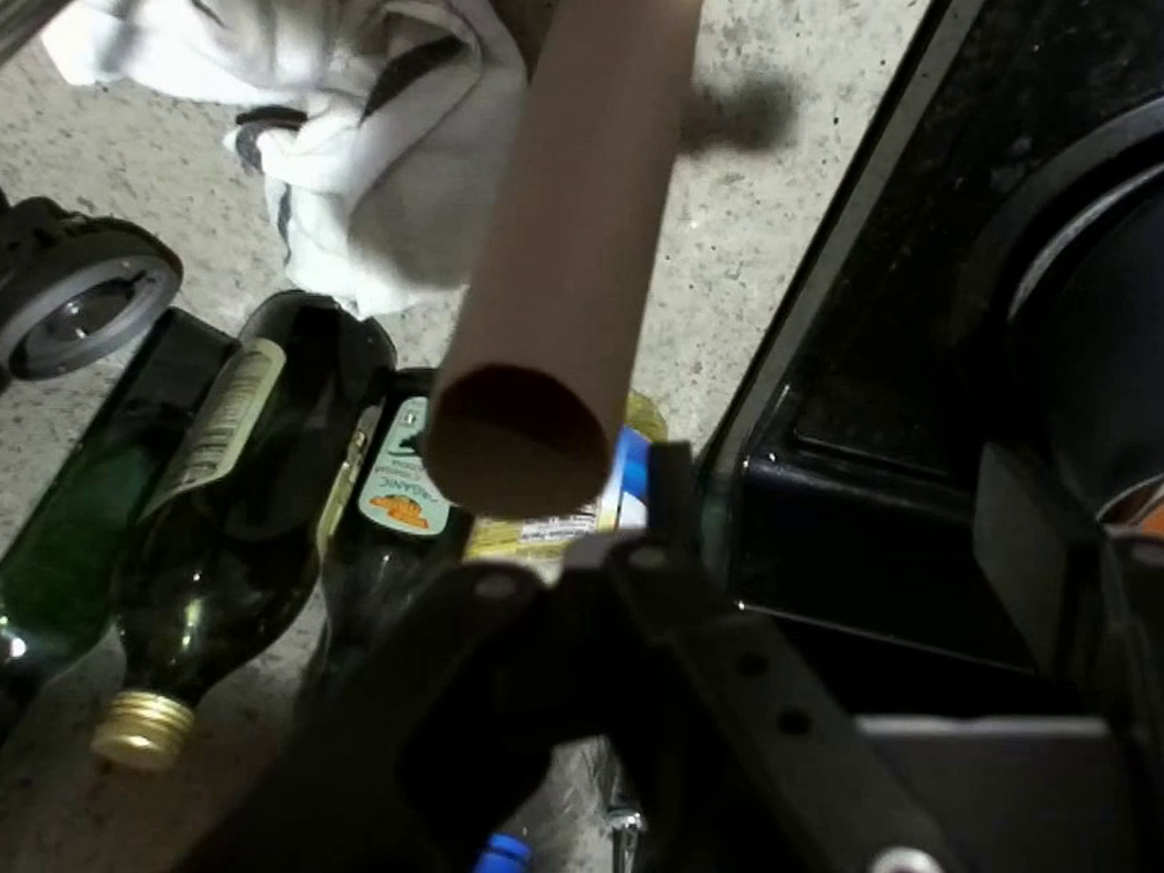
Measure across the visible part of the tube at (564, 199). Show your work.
Actual size: about 3.7 cm
Opposite edges: (503, 185), (661, 222)
Size in pixels = sqrt((661 - 503)^2 + (222 - 185)^2) = 162 px
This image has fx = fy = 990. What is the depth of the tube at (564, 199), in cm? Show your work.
Distance from the camera = focal length * actual size / size in pixels = 990 * 3.7 / 162 = 22.6 cm
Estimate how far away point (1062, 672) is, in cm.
13.9
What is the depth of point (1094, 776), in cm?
9.0
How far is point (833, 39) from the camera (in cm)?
41.8
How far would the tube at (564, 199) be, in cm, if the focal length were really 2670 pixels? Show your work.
Distance from the camera = focal length * actual size / size in pixels = 2670 * 3.7 / 162 = 61.0 cm
